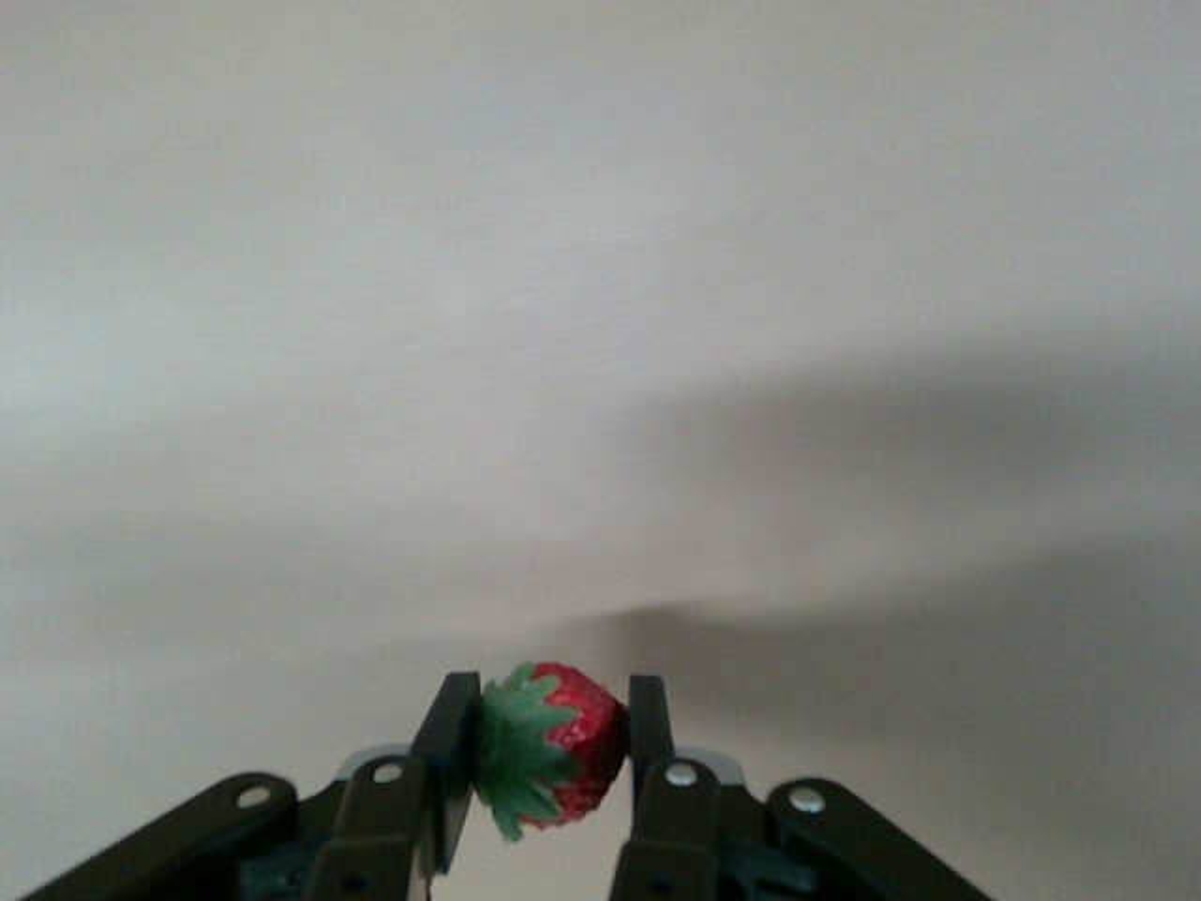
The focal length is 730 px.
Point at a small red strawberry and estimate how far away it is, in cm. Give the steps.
Pixel: (552, 736)
Edge pixels: (551, 663), (551, 824)
Apparent span = 824 - 663 = 161 px
Physical span ≈ 3.0 cm
Distance from the camera = focal length * physical span / apparent span = 730 * 3.0 / 161 = 13.6 cm
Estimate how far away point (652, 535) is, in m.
0.20
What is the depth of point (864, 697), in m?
0.19
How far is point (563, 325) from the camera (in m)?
0.20
